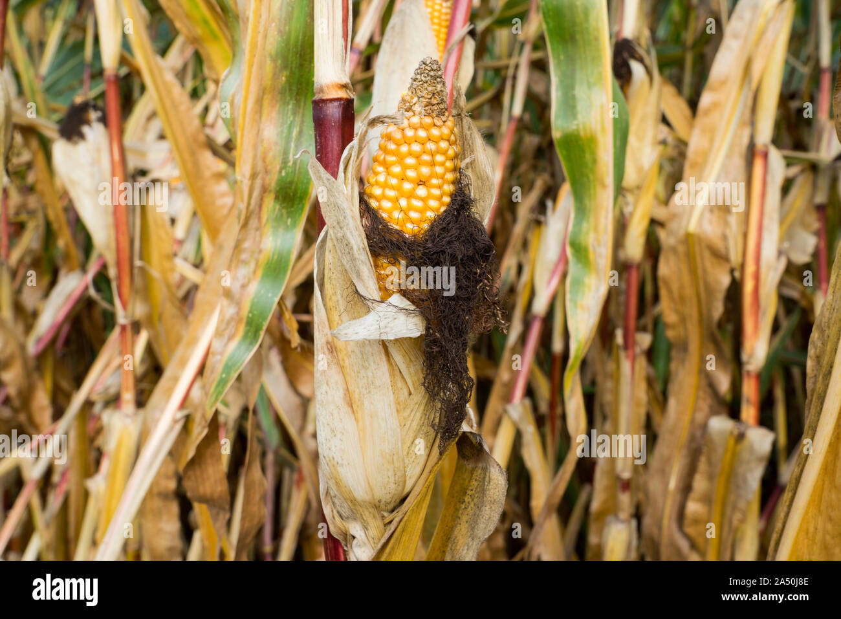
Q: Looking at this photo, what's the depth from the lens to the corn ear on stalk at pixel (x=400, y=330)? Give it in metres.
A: 0.356 m
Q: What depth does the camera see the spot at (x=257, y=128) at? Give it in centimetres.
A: 43.8 cm
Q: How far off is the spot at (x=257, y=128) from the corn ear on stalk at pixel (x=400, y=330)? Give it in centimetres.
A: 15.8 cm
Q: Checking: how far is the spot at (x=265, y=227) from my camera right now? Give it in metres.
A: 0.443 m
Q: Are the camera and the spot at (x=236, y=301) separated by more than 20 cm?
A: Yes
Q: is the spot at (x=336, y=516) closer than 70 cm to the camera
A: Yes
